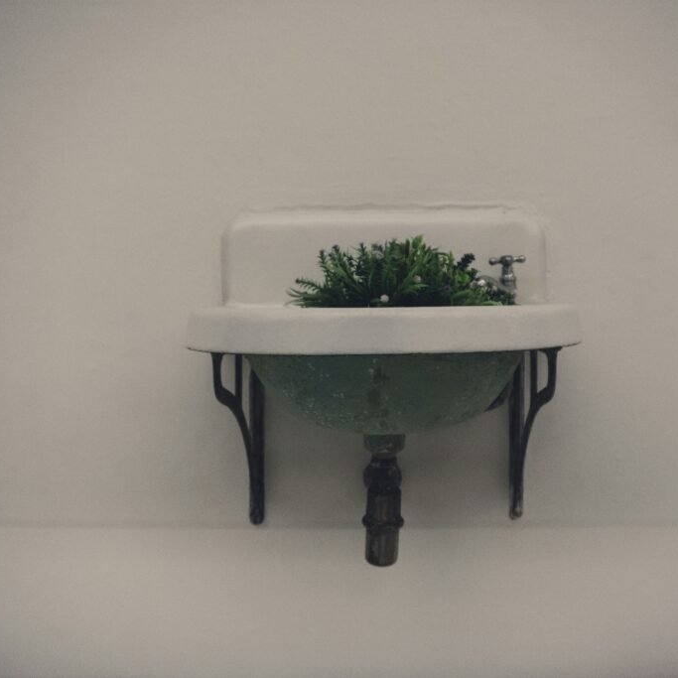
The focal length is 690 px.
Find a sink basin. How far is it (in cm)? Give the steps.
Location: (383, 358)
Endpoints: (191, 346), (579, 340)
Apparent size = √((579 − 191)² + (346 − 340)²) = 388 px
True size ≈ 43.6 cm
Distance from the camera = focal length × true size / apparent size = 690 × 43.6 / 388 = 77.5 cm
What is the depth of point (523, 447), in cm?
101.3
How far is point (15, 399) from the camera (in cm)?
107.0
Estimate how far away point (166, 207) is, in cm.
105.4
